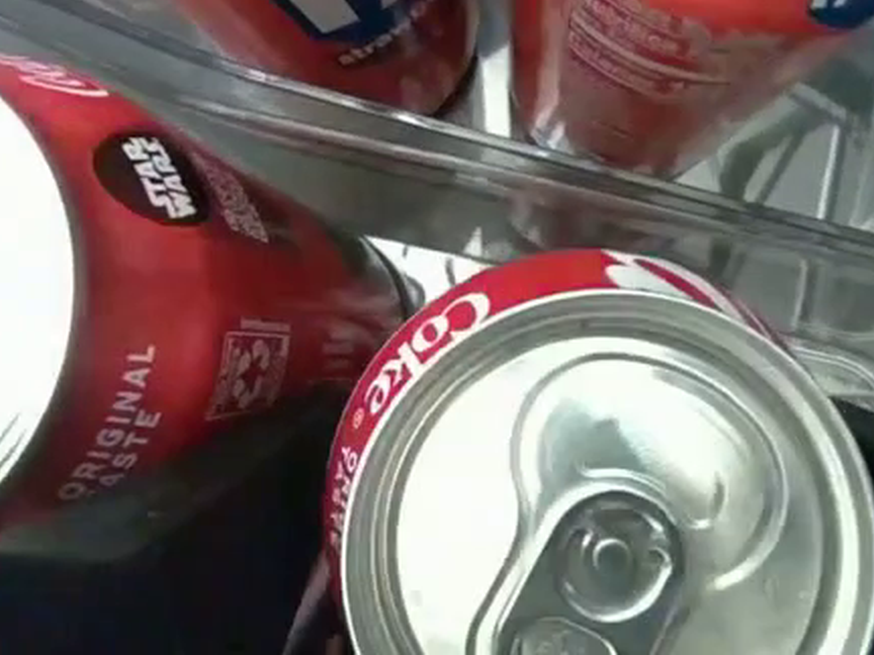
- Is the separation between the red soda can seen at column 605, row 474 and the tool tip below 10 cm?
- yes
